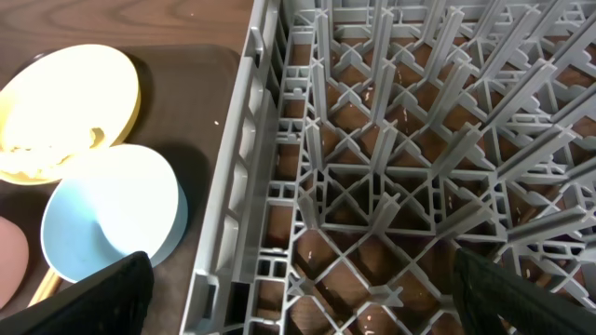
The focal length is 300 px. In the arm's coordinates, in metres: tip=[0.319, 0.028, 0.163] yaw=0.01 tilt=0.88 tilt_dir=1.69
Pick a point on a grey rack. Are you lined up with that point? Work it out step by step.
Grey rack: pixel (391, 167)
Spot straight below the gripper: (322, 297)
Offset right in the picture ≈ 0.066 m
Offset up in the picture ≈ 0.105 m
Picture right, in the arm's axes = (cos(yaw), sin(yaw)) = (cos(0.01), sin(0.01)) = (1.000, 0.010)
Picture up, in the arm's axes = (-sin(yaw), cos(yaw)) = (-0.010, 1.000)
Move = offset right · picture right + offset up · picture up = 0.066 · (1.000, 0.010) + 0.105 · (-0.010, 1.000) = (0.065, 0.106) m
Target = tip + move = (0.319, 0.028) + (0.065, 0.106) = (0.384, 0.134) m
Distance to move = √(0.065² + 0.106²) = 0.124 m
Lined up (within 0.02 m)? 0.124 ≥ 0.02, so no
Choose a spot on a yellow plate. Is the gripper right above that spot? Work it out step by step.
Yellow plate: pixel (65, 103)
Spot straight below the gripper: (322, 297)
Offset right in the picture ≈ -0.302 m
Offset up in the picture ≈ 0.213 m
Picture right, in the arm's axes = (cos(yaw), sin(yaw)) = (cos(0.01), sin(0.01)) = (1.000, 0.010)
Picture up, in the arm's axes = (-sin(yaw), cos(yaw)) = (-0.010, 1.000)
Move = offset right · picture right + offset up · picture up = -0.302 · (1.000, 0.010) + 0.213 · (-0.010, 1.000) = (-0.304, 0.210) m
Target = tip + move = (0.319, 0.028) + (-0.304, 0.210) = (0.015, 0.238) m
Distance to move = √((-0.304)² + 0.210²) = 0.369 m
Lined up (within 0.02 m)? 0.369 ≥ 0.02, so no
